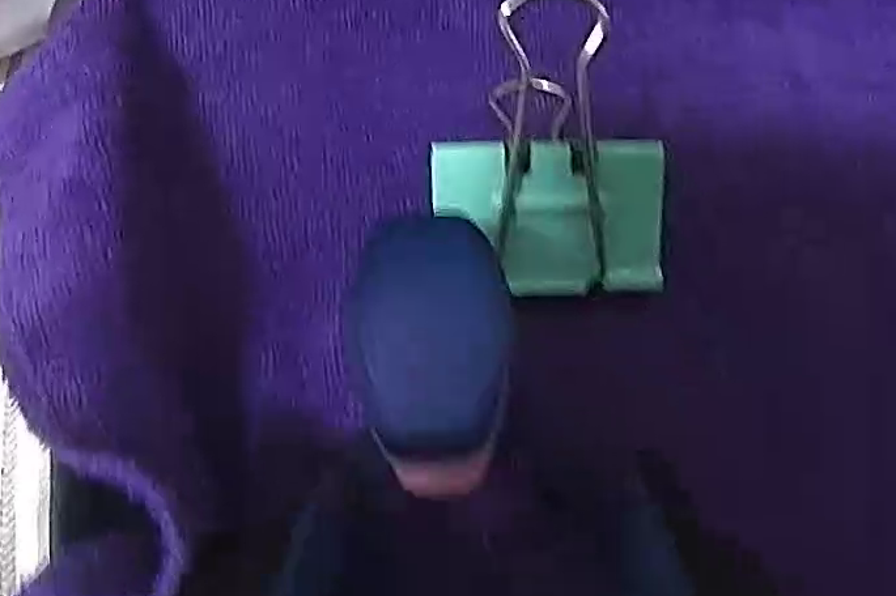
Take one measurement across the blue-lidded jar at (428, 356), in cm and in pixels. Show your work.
True span ≈ 2.1 cm
Edges: (348, 356), (510, 356)
Span in the image = 510 − 348 = 162 px
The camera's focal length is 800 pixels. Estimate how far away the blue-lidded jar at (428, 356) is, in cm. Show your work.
Distance = focal length × true span ÷ span in the image = 800 × 2.1 ÷ 162 = 10.4 cm
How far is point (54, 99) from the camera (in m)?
0.132
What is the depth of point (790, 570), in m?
0.119
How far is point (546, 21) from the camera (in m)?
0.171
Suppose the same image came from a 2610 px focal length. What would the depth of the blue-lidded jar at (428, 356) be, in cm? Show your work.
Distance = focal length × true span ÷ span in the image = 2610 × 2.1 ÷ 162 = 33.8 cm
